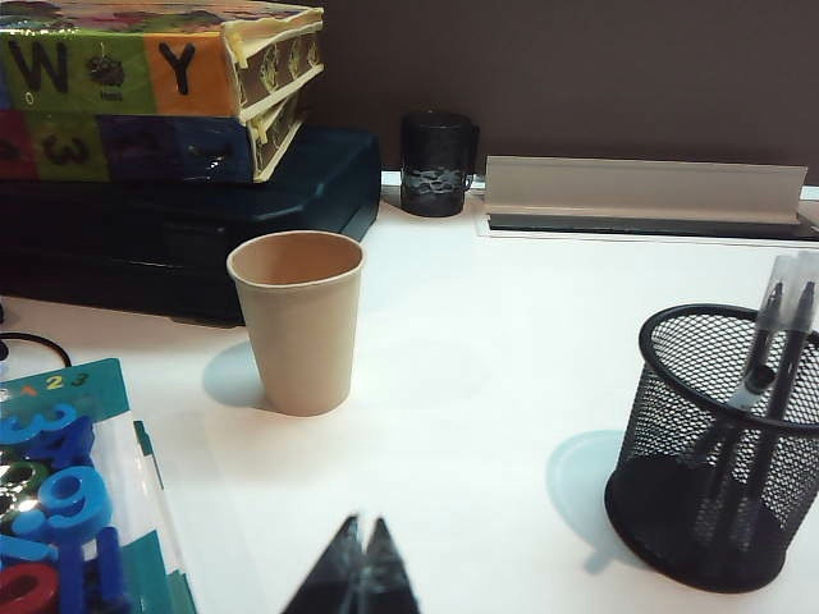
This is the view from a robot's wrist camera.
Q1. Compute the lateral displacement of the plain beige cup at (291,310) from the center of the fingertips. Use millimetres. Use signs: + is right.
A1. -60

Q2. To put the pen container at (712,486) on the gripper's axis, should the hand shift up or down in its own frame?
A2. down

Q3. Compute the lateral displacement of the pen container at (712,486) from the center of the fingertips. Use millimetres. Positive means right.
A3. +126

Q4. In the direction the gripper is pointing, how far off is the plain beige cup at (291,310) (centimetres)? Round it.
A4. 20

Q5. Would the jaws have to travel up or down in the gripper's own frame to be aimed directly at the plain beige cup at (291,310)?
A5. down

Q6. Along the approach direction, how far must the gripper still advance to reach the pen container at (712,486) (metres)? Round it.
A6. 0.11

